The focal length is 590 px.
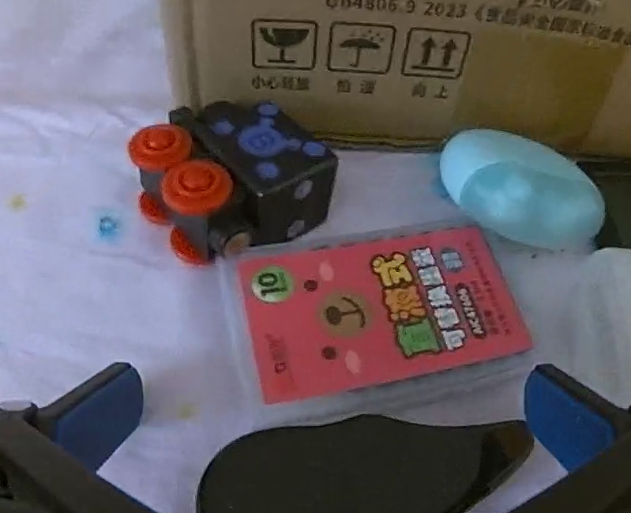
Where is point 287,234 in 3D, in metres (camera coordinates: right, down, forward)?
(-0.008, -0.007, 0.179)

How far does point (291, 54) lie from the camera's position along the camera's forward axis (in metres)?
0.177

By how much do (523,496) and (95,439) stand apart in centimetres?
10.7

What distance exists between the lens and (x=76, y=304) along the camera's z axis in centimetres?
16.6

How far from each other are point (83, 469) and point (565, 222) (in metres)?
0.151

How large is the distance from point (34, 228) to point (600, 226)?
189mm

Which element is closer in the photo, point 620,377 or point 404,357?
point 620,377

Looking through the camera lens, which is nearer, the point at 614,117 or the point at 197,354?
the point at 197,354

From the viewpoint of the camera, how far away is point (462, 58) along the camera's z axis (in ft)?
0.582

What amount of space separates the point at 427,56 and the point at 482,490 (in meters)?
0.129

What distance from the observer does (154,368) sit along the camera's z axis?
0.515 feet

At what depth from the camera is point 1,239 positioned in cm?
17.6

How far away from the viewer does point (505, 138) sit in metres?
0.179

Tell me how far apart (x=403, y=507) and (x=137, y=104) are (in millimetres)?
171

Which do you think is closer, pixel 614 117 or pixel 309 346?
pixel 309 346

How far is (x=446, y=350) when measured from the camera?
0.514 ft

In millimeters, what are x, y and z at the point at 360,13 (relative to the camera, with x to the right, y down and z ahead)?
(13, -72, 165)

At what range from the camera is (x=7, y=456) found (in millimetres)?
77

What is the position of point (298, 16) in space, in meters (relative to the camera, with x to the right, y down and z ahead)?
(-0.005, -0.071, 0.165)

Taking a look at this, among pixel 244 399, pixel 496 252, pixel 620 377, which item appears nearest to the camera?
pixel 620 377

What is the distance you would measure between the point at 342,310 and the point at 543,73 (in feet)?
0.341

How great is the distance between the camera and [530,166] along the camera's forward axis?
0.560 ft

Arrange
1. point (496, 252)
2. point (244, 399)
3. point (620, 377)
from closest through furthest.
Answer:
1. point (620, 377)
2. point (244, 399)
3. point (496, 252)
